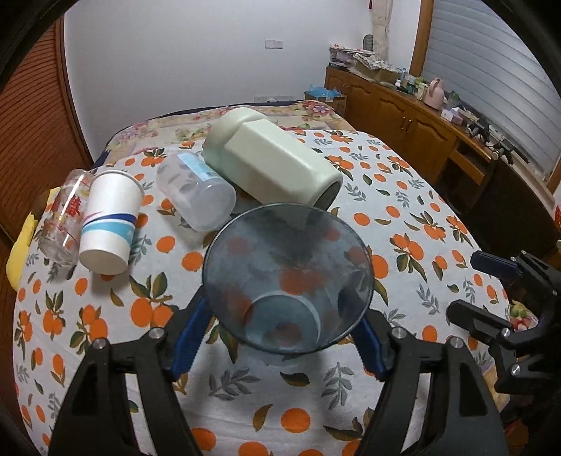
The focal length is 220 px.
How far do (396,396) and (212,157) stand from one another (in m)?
0.23

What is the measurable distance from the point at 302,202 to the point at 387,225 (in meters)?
0.13

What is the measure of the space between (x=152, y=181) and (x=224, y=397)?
271 millimetres

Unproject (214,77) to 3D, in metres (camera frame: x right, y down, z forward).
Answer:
(-0.591, -1.429, 1.525)

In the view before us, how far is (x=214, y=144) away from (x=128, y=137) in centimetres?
108.4

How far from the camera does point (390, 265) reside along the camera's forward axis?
20.2 cm

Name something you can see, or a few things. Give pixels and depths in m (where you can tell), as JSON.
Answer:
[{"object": "translucent blue cup", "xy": [288, 281]}, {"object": "glass tumbler", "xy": [65, 218]}, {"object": "clear plastic bottle", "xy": [195, 191]}, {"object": "paper cup", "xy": [109, 225], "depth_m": 0.142}]

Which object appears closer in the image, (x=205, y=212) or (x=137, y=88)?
(x=205, y=212)

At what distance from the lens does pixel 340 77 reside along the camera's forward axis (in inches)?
62.82

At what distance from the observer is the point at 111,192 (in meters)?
0.15

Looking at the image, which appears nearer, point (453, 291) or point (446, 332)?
point (446, 332)

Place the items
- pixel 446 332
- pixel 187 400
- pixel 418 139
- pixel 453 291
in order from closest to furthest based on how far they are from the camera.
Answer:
pixel 187 400 → pixel 446 332 → pixel 453 291 → pixel 418 139

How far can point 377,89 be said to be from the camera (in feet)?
4.16

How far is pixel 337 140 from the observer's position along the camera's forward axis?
37.3 cm

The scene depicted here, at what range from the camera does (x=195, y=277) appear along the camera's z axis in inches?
6.95

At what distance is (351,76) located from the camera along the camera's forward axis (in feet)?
4.80

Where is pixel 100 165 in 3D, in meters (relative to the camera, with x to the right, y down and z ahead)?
(-0.826, -0.316, 0.704)

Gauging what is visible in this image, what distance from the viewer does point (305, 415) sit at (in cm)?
11.2
